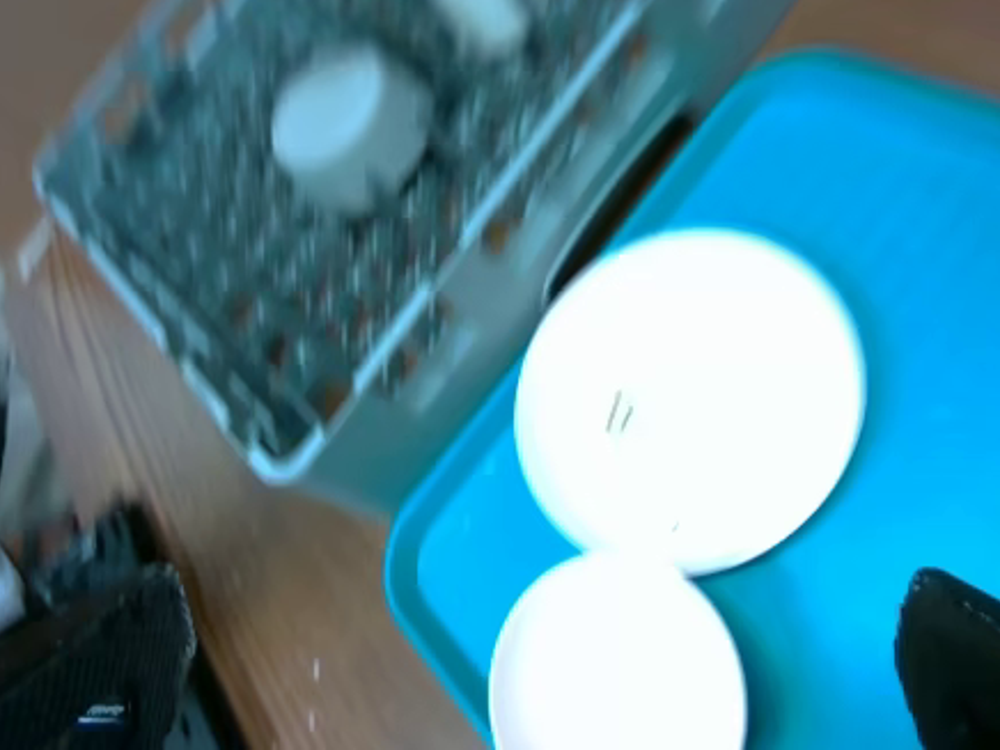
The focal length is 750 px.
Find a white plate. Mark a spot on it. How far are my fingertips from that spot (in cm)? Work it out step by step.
Where the fingertips would meet: at (537, 607), depth ≈ 9.5 cm
White plate: at (691, 395), depth ≈ 39.1 cm
Forward = object depth − fingertip depth = 39.1 − 9.5 = 29.6 cm
Right of the fingertips ≈ 8.0 cm
Down from the fingertips ≈ -0.3 cm
Distance = √(forward² + right² + down²) = √(29.6² + 8.0² + (-0.3)²) = 30.7 cm
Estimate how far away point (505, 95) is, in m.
0.523
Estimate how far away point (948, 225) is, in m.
0.371
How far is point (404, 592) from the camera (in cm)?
42.9
